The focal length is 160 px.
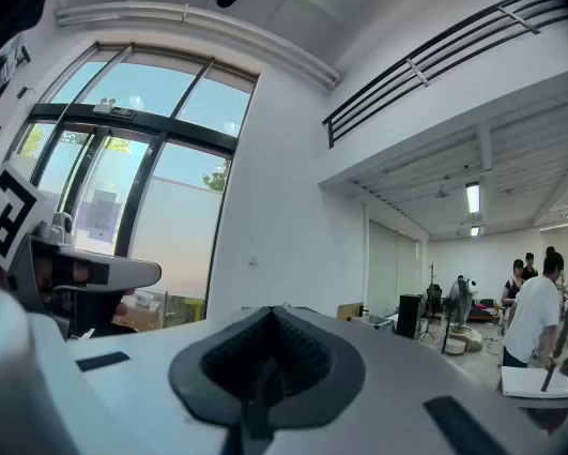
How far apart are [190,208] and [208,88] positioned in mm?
1904

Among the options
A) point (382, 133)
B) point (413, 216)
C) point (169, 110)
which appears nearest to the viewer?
point (382, 133)

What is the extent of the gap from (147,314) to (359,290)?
2.77 metres

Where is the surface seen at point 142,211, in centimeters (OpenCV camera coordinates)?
(-145.7, -17.2, 133.0)

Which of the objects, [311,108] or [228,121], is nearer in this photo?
[228,121]

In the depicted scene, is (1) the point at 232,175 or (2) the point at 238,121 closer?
(1) the point at 232,175

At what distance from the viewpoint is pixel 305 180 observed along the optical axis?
2106 millimetres

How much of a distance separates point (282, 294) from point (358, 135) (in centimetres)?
202.3

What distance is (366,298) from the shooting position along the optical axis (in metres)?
2.42

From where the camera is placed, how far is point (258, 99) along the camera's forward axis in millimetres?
1929

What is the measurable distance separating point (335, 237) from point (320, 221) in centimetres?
35.5

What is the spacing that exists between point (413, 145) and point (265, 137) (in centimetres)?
163.5

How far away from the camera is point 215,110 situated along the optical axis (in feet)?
6.03

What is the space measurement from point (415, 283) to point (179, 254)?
610.3 cm

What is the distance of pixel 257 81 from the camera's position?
205.4cm

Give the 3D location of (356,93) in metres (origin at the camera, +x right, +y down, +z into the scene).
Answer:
(1.103, -1.991, 1.900)

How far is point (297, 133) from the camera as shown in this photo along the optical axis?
2.19m

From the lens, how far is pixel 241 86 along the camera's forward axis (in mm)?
2150

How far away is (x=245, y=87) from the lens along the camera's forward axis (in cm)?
219.2

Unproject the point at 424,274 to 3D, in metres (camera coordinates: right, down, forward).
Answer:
(4.591, 1.513, 4.244)

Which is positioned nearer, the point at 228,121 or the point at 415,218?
the point at 228,121

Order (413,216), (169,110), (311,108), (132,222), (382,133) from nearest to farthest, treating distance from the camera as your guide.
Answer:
(132,222) → (382,133) → (169,110) → (311,108) → (413,216)

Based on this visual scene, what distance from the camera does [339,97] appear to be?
2.45 meters
